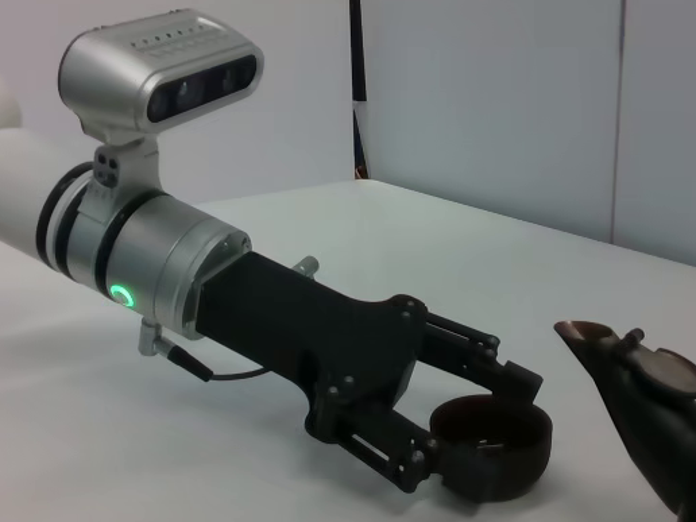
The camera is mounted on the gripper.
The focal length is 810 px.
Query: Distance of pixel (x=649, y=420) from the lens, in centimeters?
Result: 26.0 cm
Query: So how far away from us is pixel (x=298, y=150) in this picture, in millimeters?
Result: 946 mm
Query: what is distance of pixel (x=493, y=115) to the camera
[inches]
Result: 31.8 in
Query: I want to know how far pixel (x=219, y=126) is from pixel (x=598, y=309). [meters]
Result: 0.489 m
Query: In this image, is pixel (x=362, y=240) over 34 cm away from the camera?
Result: yes
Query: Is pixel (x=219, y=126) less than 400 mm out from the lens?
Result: no
